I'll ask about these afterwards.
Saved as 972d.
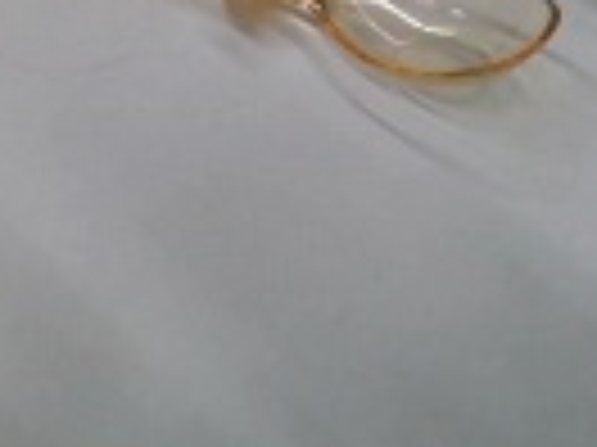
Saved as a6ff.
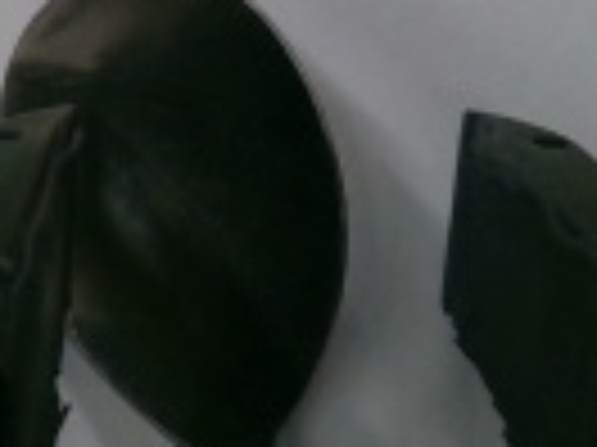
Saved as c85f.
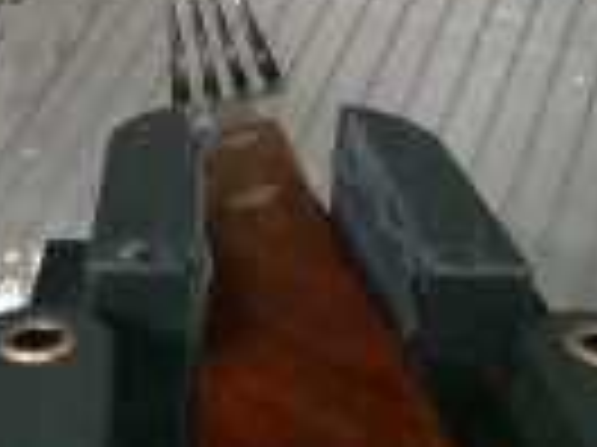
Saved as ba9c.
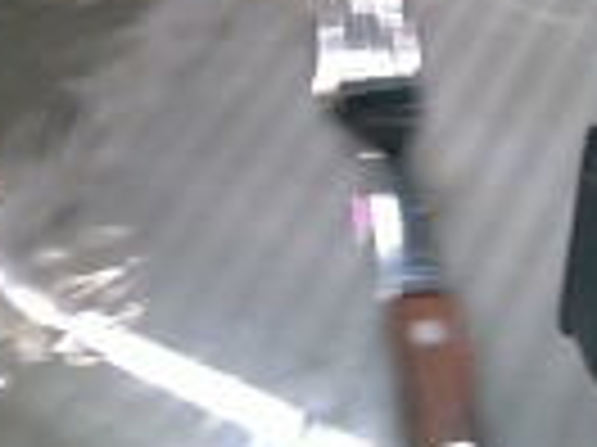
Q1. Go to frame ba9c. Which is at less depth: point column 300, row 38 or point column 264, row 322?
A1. point column 264, row 322

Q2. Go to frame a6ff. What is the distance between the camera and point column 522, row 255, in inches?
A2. 3.3

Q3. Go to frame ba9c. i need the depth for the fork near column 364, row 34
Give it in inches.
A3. 10.7

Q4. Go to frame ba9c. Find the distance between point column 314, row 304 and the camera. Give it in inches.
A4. 9.0

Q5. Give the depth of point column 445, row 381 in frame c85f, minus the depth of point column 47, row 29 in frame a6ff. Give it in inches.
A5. -0.9

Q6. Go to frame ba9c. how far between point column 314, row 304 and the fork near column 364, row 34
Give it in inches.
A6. 3.3

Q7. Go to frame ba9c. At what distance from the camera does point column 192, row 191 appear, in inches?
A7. 9.7

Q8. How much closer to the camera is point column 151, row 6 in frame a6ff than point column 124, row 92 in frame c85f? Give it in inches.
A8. 6.0

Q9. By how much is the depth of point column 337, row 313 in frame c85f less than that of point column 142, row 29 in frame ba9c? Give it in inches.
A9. 6.0

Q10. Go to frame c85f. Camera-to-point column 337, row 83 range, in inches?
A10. 9.9

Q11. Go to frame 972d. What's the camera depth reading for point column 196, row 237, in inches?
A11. 6.3

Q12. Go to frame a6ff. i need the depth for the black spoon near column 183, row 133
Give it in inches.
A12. 3.7

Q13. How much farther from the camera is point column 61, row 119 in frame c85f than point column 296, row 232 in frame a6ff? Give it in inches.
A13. 6.1

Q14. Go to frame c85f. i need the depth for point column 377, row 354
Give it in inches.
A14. 3.2

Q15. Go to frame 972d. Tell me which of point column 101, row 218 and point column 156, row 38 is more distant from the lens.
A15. point column 156, row 38

